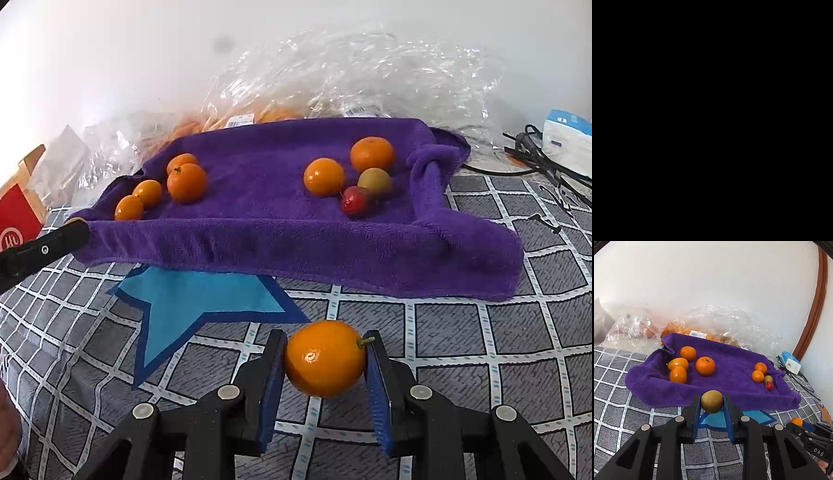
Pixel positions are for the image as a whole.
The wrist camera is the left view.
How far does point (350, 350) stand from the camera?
0.322 feet

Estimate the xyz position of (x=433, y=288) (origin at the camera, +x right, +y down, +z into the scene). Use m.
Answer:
(0.076, 0.026, 0.145)

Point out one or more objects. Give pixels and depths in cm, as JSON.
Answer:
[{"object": "small red fruit", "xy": [355, 200], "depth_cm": 19.9}, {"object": "orange fruit", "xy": [325, 358], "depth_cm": 9.6}, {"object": "checkered cover", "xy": [482, 344], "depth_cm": 11.5}, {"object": "small yellow-green fruit", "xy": [374, 179], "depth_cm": 21.0}]

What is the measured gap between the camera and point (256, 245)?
0.173 metres

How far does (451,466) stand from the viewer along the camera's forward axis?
4.1 centimetres

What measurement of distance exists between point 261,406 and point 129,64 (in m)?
0.704

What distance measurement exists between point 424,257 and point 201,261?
14.5cm

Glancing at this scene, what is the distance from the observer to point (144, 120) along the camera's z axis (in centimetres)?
42.1

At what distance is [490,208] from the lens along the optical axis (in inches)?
7.67

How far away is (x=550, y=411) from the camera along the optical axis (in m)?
0.074

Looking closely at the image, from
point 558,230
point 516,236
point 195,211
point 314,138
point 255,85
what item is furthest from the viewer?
point 255,85

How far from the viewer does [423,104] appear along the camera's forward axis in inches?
13.07

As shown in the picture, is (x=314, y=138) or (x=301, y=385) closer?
(x=301, y=385)

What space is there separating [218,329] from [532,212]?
25.1 centimetres

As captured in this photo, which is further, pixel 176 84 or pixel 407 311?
pixel 176 84

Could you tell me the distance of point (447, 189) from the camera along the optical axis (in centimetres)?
22.6

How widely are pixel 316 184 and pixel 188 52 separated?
0.448 meters

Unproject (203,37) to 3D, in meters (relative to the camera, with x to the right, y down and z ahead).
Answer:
(-0.180, -0.379, 0.416)
